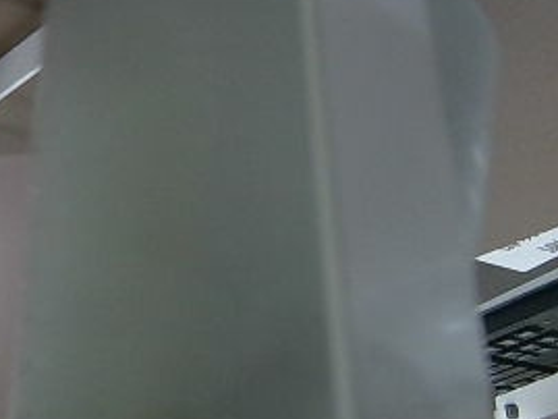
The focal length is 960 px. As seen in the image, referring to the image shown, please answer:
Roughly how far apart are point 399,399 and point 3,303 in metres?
0.110

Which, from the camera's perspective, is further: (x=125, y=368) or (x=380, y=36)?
(x=125, y=368)

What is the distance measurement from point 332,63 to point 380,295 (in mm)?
21

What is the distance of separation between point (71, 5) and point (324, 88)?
0.256ft

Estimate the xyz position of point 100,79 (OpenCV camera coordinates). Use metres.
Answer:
(-0.025, -0.018, 0.135)

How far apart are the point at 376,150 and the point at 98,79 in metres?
0.065

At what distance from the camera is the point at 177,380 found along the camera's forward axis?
0.114 m

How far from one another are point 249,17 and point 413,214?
0.185 feet

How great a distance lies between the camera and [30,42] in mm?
265

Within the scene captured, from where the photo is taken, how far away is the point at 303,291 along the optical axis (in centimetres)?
11.4

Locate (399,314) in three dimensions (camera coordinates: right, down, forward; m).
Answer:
(0.009, 0.008, 0.075)

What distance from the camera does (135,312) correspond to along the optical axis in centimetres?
11.9

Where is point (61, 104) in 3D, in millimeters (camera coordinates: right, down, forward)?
(-32, -16, 140)

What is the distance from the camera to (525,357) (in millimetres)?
826

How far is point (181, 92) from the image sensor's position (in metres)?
0.127

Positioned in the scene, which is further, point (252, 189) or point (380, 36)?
point (252, 189)

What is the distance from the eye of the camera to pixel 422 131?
0.292 feet

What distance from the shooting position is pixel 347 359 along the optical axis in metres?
0.069

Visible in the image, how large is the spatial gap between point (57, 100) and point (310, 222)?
0.157 feet

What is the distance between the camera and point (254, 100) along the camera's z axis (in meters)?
0.125
